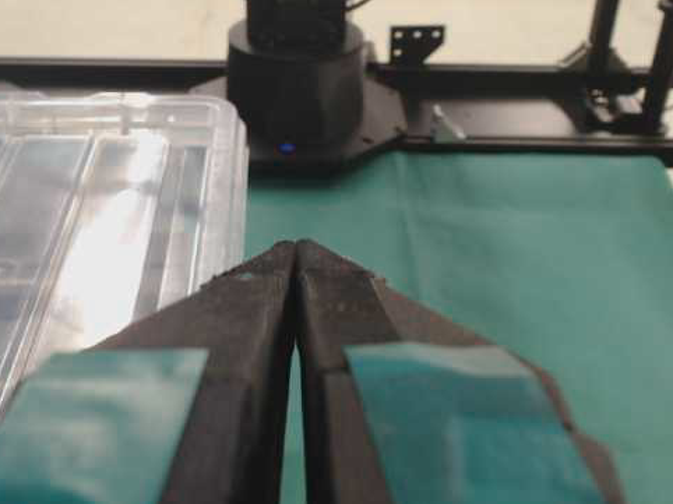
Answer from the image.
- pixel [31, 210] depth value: 488 mm
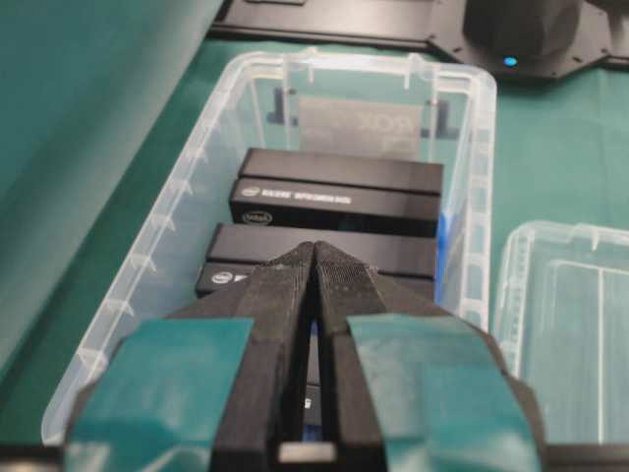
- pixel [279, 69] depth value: 455 mm
